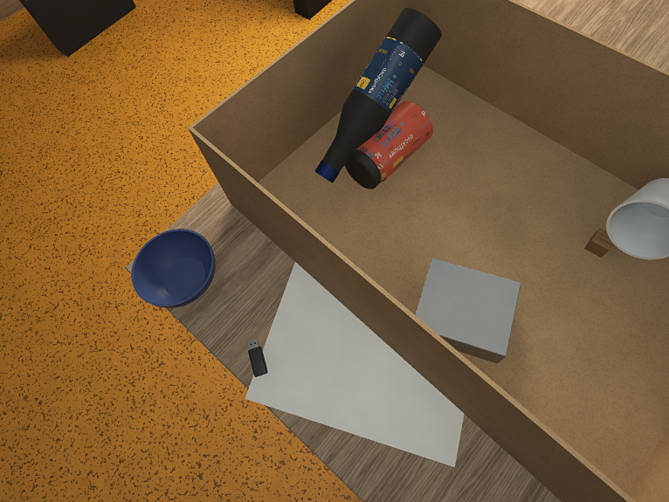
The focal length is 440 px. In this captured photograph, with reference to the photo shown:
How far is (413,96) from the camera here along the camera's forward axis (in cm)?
72.1

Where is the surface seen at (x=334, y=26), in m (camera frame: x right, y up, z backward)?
(0.000, 0.296, -0.585)

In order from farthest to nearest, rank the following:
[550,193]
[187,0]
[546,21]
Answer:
1. [187,0]
2. [550,193]
3. [546,21]

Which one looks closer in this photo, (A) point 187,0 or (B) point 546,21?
(B) point 546,21

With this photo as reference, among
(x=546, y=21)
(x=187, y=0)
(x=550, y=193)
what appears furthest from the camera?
(x=187, y=0)

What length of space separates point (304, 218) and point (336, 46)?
24.2cm

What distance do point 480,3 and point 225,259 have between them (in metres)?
0.487

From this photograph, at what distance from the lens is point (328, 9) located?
183.5cm

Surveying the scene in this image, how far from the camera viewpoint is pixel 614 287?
0.559 meters

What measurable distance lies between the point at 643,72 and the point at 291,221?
429mm

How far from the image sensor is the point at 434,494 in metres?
0.483

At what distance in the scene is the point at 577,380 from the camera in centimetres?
51.7

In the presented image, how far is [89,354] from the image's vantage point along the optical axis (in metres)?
1.288

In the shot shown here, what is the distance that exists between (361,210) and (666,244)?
0.379 meters

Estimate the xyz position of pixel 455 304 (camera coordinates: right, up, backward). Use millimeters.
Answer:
(143, -63, -525)

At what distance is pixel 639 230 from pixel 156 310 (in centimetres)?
121.4

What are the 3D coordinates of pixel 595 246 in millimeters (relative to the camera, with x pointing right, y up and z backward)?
(333, 6, -568)

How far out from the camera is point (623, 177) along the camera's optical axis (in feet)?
2.028

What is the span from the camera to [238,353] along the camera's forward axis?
568mm

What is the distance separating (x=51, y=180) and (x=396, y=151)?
147.0 centimetres

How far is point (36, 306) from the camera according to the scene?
4.490ft

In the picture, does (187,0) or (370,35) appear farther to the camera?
(187,0)

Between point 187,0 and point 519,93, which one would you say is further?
point 187,0
